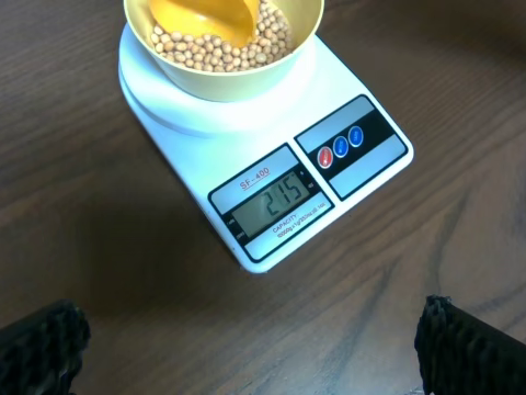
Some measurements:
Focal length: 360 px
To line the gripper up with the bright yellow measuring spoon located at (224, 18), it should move 2.0 cm left and 7.6 cm up.
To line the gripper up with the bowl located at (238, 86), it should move 0.9 cm left and 3.9 cm up.
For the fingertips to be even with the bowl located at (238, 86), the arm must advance 14.4 cm.
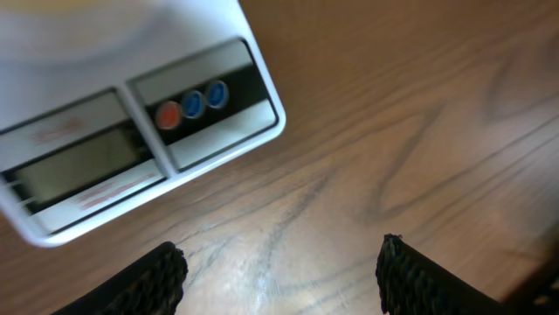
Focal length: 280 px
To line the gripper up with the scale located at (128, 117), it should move 8.0 cm left and 2.6 cm up.
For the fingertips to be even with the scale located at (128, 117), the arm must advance 7.2 cm.
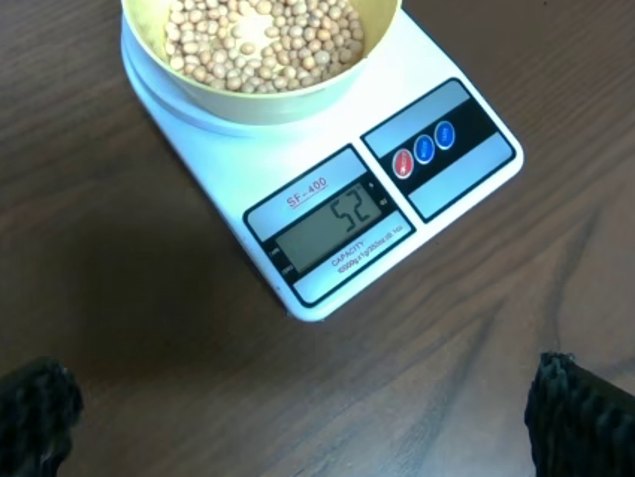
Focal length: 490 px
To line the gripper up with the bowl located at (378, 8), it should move 3.4 cm right and 6.1 cm up.
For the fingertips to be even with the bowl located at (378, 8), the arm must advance 17.4 cm.
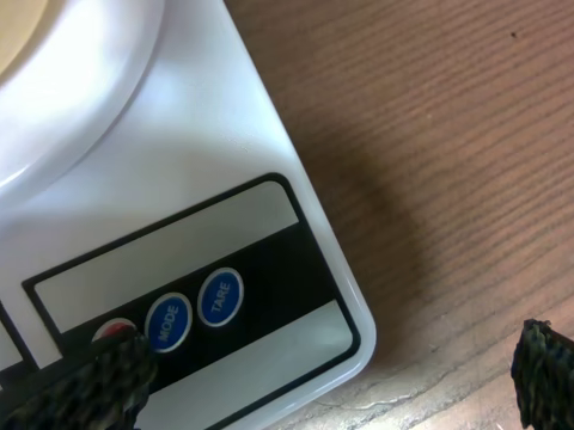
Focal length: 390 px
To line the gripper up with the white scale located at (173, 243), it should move 4.0 cm left and 2.3 cm up.
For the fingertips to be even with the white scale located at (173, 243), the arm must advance 1.4 cm.
